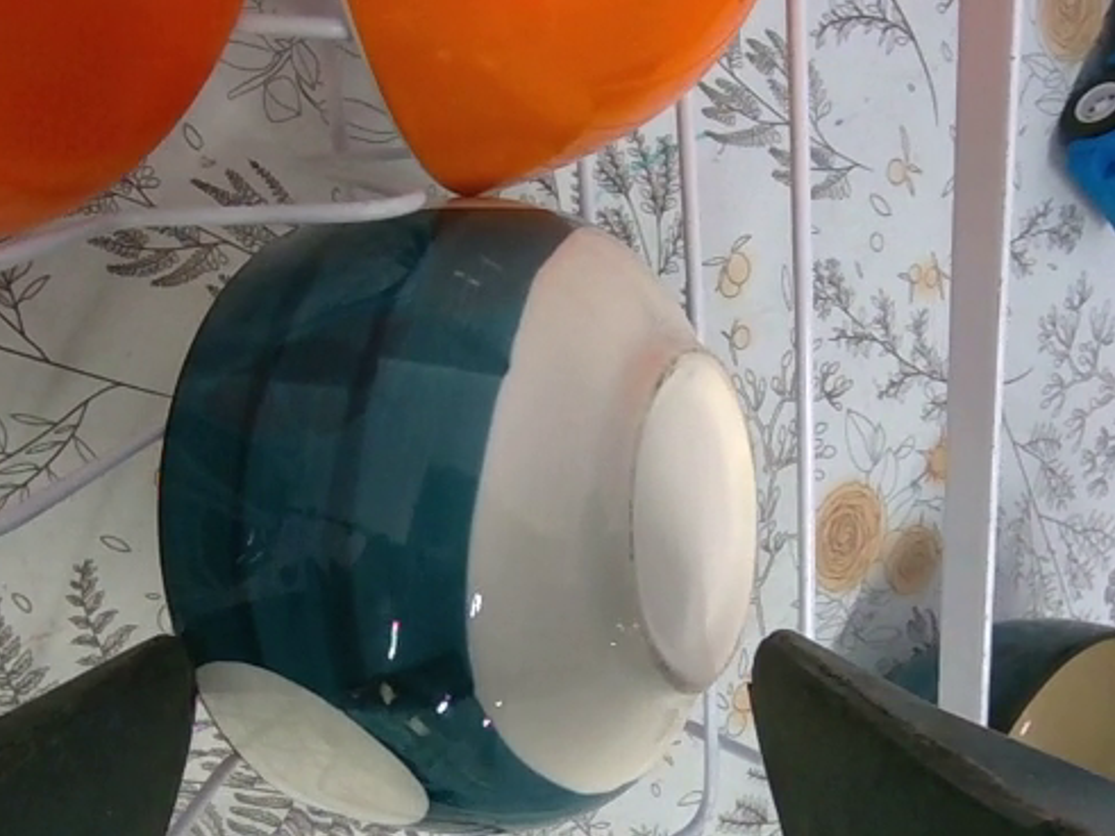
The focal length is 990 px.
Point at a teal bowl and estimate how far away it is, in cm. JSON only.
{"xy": [389, 475], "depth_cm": 12.7}
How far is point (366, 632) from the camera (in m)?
0.129
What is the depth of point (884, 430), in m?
0.339
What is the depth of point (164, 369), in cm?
21.5
